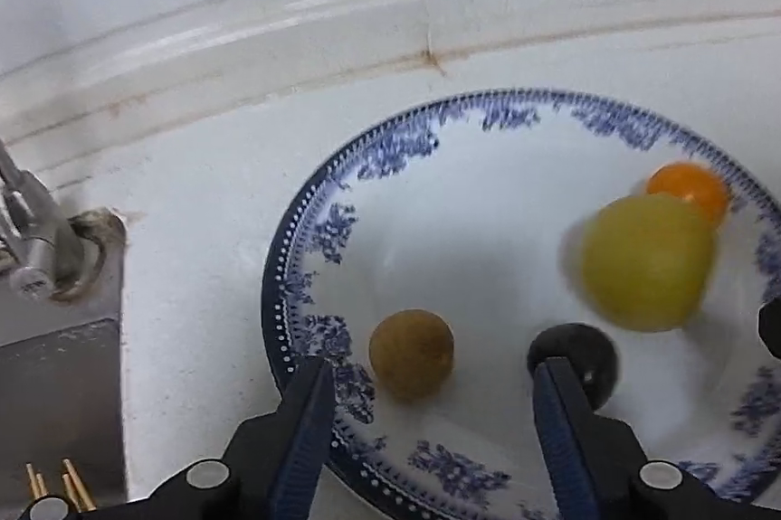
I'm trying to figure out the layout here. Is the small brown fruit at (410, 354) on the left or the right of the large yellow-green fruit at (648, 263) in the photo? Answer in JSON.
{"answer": "left"}
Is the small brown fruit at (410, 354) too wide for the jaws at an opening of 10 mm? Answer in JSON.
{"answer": true}
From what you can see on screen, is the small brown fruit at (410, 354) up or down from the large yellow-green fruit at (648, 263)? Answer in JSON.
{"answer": "down"}
